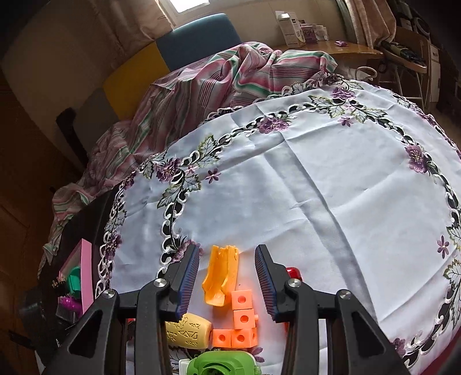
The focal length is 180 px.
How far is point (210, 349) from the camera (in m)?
0.145
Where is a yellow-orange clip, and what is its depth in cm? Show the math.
Position in the image: (220, 273)
Opposite edges: (206, 272), (237, 279)
Size in the image = √((237 − 206)² + (279 − 272)²) = 32 px
Actual size ≈ 3.3 cm
Distance = focal length × actual size / size in the image = 180 × 3.3 / 32 = 18.6 cm
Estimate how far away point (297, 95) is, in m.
0.329
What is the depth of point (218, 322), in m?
0.164
